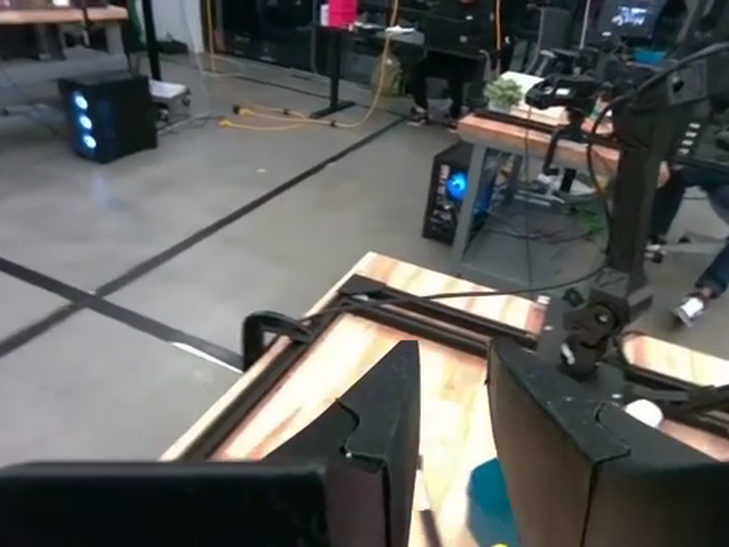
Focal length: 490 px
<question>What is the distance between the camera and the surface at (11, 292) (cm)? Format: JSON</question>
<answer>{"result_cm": 223}</answer>
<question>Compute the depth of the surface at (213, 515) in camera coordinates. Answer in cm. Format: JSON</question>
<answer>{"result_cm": 4}</answer>
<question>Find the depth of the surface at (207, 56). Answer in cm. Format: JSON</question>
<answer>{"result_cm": 601}</answer>
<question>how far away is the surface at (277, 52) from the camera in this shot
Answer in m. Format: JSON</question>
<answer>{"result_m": 5.88}</answer>
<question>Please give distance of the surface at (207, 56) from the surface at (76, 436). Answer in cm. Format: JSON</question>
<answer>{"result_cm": 543}</answer>
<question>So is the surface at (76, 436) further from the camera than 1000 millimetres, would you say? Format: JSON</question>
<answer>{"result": true}</answer>
